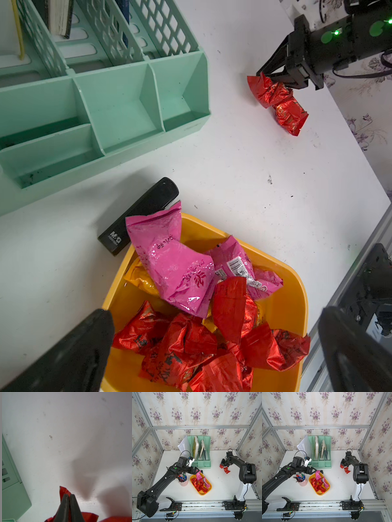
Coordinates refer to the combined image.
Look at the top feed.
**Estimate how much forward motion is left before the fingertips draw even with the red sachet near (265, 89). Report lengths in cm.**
38.1 cm.

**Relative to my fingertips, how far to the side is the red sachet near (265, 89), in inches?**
3.5 in to the right.

